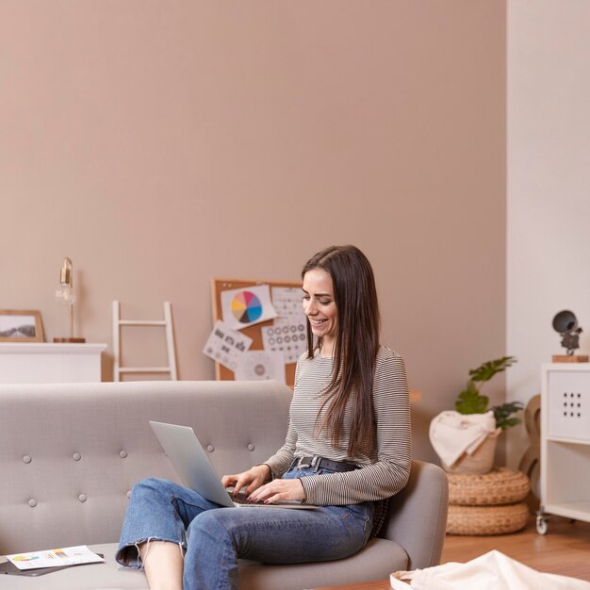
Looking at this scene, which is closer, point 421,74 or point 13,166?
point 13,166

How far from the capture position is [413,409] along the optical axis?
16.2ft

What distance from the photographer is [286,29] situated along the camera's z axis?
4688 millimetres

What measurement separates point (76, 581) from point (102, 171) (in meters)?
2.50

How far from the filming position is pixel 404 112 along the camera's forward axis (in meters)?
5.07

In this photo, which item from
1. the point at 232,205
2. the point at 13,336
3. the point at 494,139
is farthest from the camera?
the point at 494,139

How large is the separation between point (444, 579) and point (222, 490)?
0.63 m

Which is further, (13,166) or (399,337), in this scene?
(399,337)

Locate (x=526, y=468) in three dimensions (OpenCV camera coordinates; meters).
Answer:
(1.40, 1.06, 5.00)

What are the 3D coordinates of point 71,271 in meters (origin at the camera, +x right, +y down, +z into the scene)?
(-1.06, -0.11, 3.91)

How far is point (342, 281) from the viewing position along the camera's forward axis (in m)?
2.28

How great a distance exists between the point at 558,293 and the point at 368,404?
3.08 metres

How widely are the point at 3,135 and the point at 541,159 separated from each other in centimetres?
313

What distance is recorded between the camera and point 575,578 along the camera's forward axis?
1.78 m

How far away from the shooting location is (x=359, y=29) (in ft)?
16.2

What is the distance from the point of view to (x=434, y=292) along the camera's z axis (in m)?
5.10

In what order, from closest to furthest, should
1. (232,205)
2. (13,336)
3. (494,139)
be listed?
(13,336), (232,205), (494,139)

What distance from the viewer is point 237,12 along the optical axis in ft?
14.8

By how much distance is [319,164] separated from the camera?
476cm

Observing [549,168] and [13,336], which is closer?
[13,336]

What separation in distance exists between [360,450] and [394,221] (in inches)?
116

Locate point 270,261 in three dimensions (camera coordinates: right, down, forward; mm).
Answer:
(-133, -185, 4547)

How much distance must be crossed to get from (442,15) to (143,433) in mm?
3719
